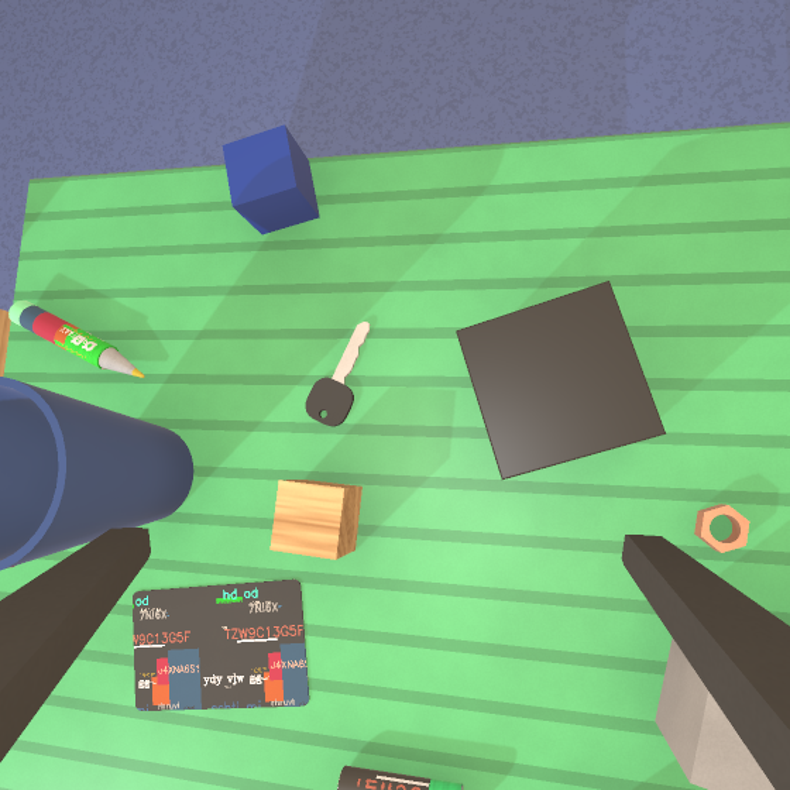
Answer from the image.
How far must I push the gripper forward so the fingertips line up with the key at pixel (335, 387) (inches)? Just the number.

6.9

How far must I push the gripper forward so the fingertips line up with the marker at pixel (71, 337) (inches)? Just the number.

8.0

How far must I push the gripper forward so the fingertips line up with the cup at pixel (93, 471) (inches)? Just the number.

4.1

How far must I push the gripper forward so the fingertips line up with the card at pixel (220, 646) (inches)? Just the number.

5.5

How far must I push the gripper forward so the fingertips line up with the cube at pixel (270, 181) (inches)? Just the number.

7.5

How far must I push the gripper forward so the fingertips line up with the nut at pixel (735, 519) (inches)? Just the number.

4.6

